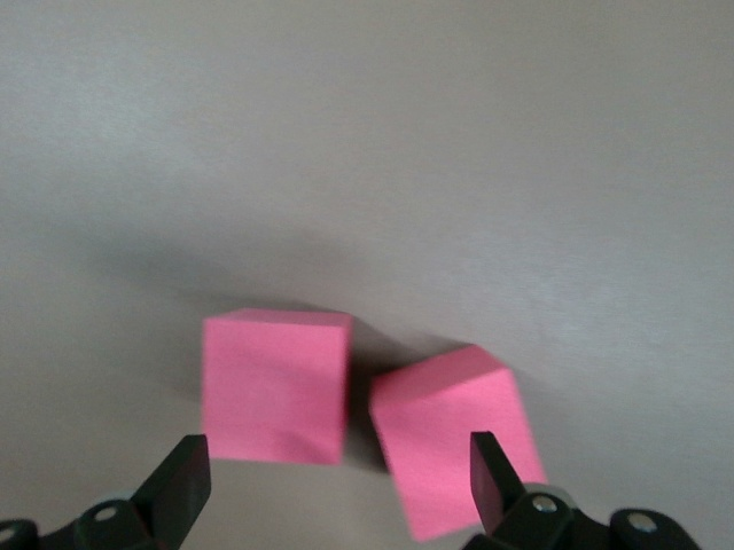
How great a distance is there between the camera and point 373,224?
0.241m

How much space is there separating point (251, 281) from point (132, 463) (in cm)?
12.2

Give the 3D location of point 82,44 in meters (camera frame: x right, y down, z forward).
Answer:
(-0.159, -0.129, 0.242)

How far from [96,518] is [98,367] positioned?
17.0cm

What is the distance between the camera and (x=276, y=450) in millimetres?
184

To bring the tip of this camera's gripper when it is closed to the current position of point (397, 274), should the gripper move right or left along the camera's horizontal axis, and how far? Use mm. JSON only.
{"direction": "right", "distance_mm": 26}

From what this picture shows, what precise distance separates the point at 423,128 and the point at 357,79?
0.148 feet

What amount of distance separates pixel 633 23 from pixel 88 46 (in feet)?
0.975

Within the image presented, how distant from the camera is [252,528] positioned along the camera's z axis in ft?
0.806

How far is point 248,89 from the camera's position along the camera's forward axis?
0.241 meters

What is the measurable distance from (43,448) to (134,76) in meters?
0.214

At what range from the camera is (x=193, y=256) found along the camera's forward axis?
243 millimetres

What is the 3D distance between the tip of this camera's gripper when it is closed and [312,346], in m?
0.039

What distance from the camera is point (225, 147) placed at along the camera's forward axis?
0.242m

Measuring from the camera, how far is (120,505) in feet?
0.348

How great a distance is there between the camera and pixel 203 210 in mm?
242

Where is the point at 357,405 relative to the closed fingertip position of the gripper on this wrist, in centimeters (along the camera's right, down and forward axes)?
(0.4, 1.1, 7.9)

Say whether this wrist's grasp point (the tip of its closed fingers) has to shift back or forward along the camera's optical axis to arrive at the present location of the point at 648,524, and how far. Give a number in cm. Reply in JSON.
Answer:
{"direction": "back", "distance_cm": 7.0}

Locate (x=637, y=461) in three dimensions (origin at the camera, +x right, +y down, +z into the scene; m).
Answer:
(0.146, 0.101, 0.240)

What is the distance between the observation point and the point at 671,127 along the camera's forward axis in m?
0.237

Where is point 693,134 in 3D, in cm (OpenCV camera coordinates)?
(17.4, -7.7, 23.7)

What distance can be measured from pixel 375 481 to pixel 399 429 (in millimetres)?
76
